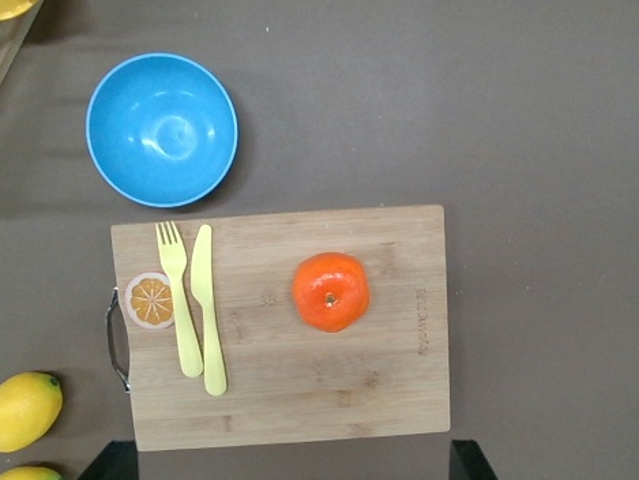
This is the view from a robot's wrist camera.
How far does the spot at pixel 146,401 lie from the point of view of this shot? 54.1 cm
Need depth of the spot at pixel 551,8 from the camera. 51.6 cm
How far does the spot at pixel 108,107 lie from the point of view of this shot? 48.2 cm
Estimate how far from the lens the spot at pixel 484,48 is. 52.0 cm
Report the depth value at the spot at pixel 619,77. 52.3 cm
